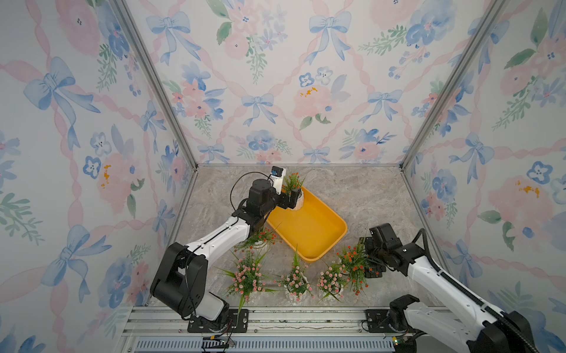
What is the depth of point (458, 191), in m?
0.88
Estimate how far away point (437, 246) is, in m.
0.98
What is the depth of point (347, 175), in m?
1.19
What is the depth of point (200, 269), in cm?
43.2
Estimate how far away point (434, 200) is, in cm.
102.5
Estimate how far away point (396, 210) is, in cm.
105.1
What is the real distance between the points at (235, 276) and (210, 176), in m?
0.64
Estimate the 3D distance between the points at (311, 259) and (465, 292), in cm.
46.2
